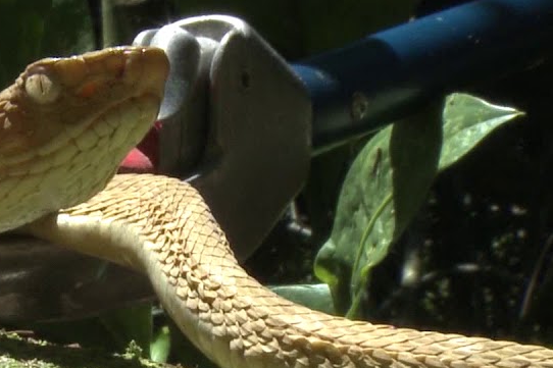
From the viewpoint of this photo, the large green leaf at (396, 188) is forty centimetres away.
